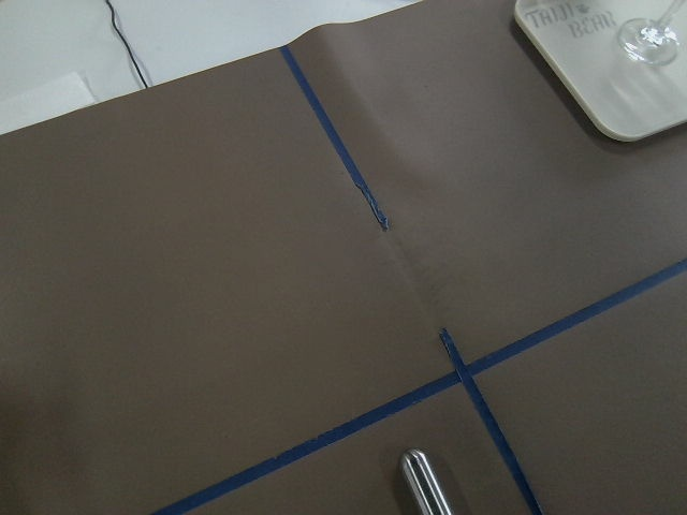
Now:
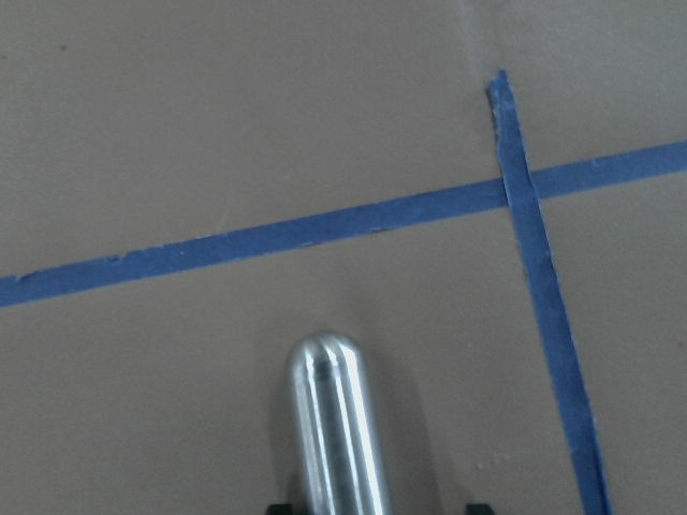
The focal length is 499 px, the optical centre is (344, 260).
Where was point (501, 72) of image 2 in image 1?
[444, 329]
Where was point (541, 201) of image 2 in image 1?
[473, 376]
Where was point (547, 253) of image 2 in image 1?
[481, 397]
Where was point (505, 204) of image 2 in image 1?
[460, 381]
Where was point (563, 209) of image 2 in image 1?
[482, 378]
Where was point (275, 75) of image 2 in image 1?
[358, 348]
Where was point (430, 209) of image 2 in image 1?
[433, 389]
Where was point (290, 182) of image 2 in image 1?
[375, 391]
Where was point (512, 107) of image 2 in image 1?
[452, 342]
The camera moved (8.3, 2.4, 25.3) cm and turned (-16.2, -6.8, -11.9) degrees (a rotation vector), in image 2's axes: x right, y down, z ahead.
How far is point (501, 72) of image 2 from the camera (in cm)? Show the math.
In image 1: (444, 329)
Lens distortion: small
Corrected for the turn = (444, 329) rotated by (16.2, 6.8, 11.9) degrees = (505, 214)
Parallax in y = 214 − 72 = 142 px
Pixels from centre = 214 − 260 = -46 px
Depth = (focal length × move down − pixels from centre × move ahead) / parallax = (499 × 2.4 − (-46) × 25.3) / 142 = (1197.6 − (-1163.8)) / 142 = 2361.4 / 142 = 16.6 cm
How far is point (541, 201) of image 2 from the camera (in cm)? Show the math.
In image 1: (473, 376)
Lens distortion: small
Corrected for the turn = (473, 376) rotated by (16.2, 6.8, 11.9) degrees = (520, 265)
Parallax in y = 265 − 201 = 64 px
Pixels from centre = 265 − 260 = 5 px
Depth = (focal length × move down − pixels from centre × move ahead) / parallax = (499 × 2.4 − 5 × 25.3) / 64 = (1197.6 − 126.5) / 64 = 1071.1 / 64 = 16.7 cm
